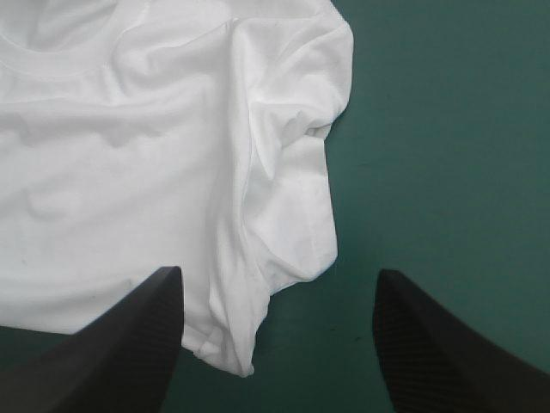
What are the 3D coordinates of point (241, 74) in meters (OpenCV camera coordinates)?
(-0.025, -0.087, 0.328)

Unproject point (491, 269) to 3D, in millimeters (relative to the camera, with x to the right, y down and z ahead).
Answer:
(153, 58, 301)

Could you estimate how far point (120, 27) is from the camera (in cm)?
34.7

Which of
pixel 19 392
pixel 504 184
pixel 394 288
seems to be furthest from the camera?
pixel 504 184

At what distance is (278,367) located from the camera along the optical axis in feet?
1.026

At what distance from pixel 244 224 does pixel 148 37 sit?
16.9 centimetres

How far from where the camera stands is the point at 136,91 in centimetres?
34.2

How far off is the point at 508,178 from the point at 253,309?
20.3 cm

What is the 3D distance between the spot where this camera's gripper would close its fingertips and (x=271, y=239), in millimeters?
197

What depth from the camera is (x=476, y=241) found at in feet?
0.995

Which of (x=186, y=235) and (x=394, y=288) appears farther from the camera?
(x=186, y=235)

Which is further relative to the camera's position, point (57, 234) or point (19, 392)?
point (57, 234)

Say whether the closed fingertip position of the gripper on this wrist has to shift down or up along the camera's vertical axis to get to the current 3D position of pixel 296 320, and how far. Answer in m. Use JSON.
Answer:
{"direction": "down", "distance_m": 0.066}

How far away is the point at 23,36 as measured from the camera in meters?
0.356

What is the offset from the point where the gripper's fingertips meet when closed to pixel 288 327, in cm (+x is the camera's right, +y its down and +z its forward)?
(0.9, 7.2, 19.2)

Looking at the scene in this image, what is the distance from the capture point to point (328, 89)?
0.324 meters

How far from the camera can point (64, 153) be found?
0.344 metres

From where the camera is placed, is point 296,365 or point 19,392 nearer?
point 19,392

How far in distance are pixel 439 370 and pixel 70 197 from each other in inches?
12.80

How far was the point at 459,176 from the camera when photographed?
0.308 metres

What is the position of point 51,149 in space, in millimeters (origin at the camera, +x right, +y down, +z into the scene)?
(-179, -30, 346)

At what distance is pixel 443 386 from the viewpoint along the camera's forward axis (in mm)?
78

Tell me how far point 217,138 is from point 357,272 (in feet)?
0.477

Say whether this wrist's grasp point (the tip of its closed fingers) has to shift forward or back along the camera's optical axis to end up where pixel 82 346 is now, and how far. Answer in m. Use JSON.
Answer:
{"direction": "back", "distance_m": 0.044}

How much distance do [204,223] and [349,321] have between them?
12.9cm

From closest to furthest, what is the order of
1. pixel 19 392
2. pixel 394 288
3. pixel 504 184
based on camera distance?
pixel 19 392 < pixel 394 288 < pixel 504 184

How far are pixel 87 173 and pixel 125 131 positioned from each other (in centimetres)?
4.6
